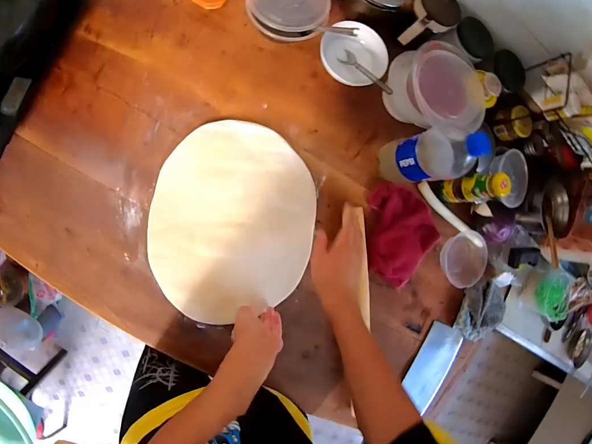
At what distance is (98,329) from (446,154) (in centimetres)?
129.0

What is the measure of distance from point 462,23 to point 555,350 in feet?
2.996

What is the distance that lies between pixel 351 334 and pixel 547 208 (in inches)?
22.56

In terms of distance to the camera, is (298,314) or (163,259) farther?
(298,314)

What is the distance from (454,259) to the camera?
2.305ft

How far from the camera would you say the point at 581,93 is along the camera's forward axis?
0.444 meters

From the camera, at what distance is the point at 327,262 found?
0.514m

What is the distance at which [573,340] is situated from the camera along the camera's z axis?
0.801m

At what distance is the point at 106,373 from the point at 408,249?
1.222m

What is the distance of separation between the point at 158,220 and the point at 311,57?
398 mm

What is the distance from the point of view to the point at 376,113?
0.624 metres

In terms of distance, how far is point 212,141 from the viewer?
0.562m

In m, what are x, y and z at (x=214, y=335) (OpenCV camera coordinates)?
(-0.142, 0.200, 0.586)

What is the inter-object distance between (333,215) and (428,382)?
1.465ft

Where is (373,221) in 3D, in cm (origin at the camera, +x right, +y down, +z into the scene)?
(13.8, 0.0, 62.0)

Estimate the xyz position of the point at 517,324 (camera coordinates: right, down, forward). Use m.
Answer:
(0.580, 0.268, 0.755)

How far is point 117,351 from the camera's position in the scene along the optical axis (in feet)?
3.860

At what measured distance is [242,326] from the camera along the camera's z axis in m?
0.483

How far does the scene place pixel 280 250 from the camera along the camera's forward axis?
598 millimetres
